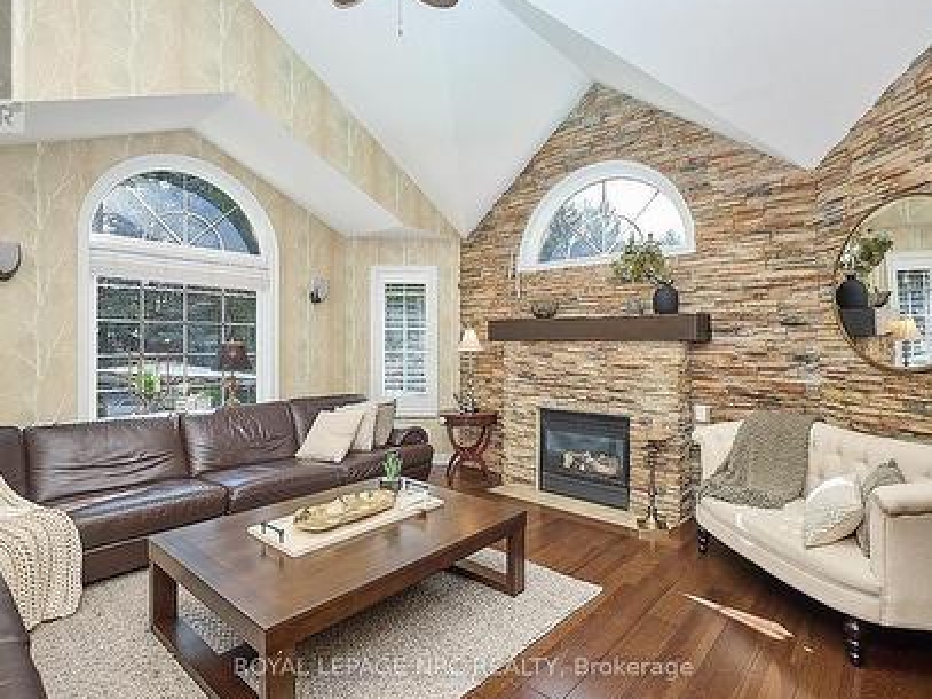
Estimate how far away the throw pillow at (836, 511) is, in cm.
228.9
